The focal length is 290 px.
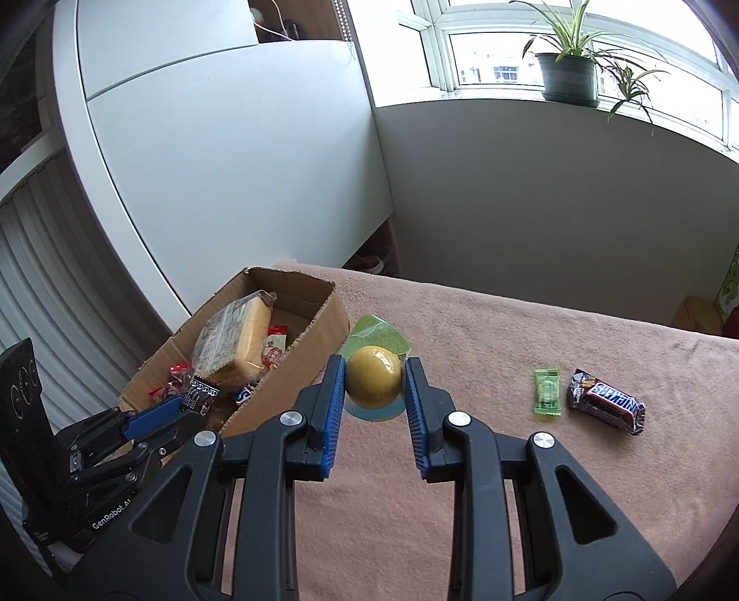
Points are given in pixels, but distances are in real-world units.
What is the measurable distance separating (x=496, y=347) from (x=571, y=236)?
540 millimetres

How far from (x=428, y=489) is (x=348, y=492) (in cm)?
6.1

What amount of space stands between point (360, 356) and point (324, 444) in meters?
0.049

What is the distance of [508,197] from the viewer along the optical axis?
0.618 metres

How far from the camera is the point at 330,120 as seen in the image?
0.532m

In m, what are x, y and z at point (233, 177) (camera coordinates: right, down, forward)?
(-0.215, -0.178, 0.382)

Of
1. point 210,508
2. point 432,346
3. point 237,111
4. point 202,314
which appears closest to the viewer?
point 210,508

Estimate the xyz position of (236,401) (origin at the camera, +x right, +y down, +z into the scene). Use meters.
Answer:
(-0.111, 0.091, 0.205)

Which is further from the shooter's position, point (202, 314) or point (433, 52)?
point (433, 52)

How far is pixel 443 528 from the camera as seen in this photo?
14.4cm

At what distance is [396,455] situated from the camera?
0.657 ft

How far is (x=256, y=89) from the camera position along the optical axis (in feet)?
1.190

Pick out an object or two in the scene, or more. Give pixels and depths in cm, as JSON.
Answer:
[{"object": "pink cloth", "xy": [499, 385], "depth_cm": 22.4}, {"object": "yellow jelly cup", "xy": [373, 383], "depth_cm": 11.0}, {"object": "box", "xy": [319, 342], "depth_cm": 26.5}, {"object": "small green candy", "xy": [546, 391], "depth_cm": 20.0}, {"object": "white wall panel", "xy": [231, 185], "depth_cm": 38.4}]

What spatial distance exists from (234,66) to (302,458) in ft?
1.694

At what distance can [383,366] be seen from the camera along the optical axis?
113 mm

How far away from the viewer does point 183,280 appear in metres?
0.344

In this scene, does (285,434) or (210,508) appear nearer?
(210,508)

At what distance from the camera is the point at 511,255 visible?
713 millimetres
